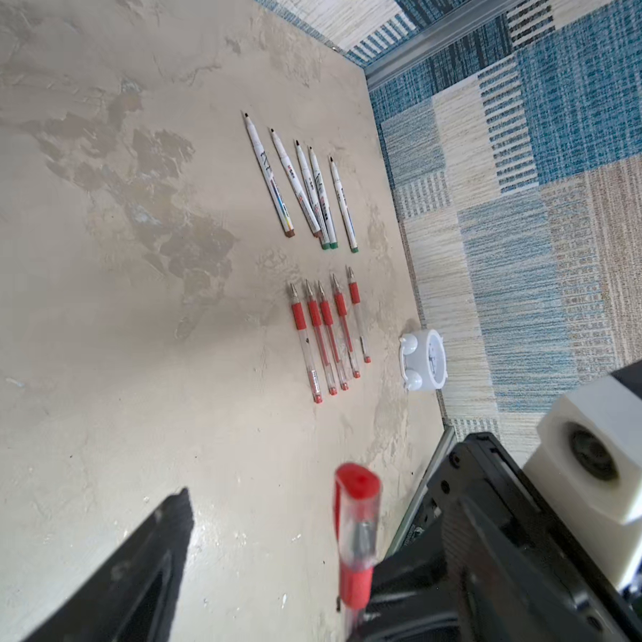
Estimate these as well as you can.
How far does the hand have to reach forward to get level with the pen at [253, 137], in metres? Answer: 0.380
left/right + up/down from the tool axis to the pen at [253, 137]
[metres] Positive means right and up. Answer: (-0.075, 0.070)
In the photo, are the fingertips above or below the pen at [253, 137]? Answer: below
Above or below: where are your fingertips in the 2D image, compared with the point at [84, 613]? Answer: above
